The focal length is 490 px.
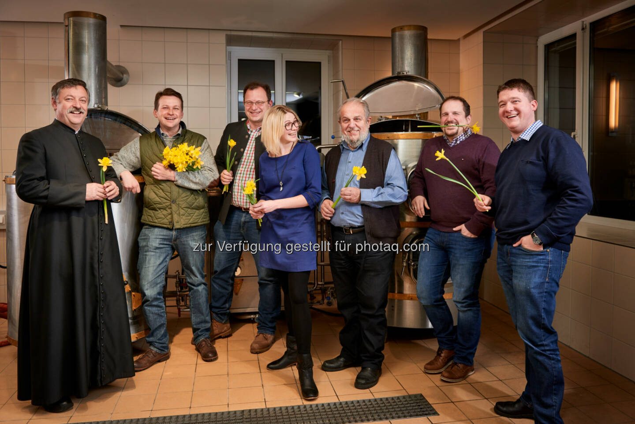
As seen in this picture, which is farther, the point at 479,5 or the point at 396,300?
the point at 479,5

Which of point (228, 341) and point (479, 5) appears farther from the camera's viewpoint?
point (479, 5)

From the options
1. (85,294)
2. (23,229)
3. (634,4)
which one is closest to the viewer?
(85,294)

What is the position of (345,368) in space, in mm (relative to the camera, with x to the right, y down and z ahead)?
(156, 884, 2781)

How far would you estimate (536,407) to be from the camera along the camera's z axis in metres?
2.03

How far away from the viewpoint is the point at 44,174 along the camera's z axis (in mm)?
2252

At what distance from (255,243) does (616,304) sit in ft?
6.90

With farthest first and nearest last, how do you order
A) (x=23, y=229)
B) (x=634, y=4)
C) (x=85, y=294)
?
(x=634, y=4) → (x=23, y=229) → (x=85, y=294)

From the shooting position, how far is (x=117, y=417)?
2285 millimetres

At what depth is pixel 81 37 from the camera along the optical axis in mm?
3637

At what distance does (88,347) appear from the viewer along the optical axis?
2396 mm

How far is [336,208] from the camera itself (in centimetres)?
256

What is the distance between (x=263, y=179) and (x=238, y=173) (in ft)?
1.69

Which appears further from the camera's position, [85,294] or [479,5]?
[479,5]

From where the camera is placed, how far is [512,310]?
7.18 feet

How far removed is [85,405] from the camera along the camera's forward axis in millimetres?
2402

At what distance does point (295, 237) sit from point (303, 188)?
0.82 ft

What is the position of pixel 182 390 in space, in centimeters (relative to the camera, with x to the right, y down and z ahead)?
(-70, 93, 257)

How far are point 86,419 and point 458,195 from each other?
2.08m

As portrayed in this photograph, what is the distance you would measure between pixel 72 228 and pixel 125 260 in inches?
25.6

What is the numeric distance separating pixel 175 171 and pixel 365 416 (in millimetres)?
1640

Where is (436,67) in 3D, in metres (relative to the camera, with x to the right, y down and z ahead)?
(1.22, -1.48, 5.03)

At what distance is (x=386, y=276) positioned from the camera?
2.56m
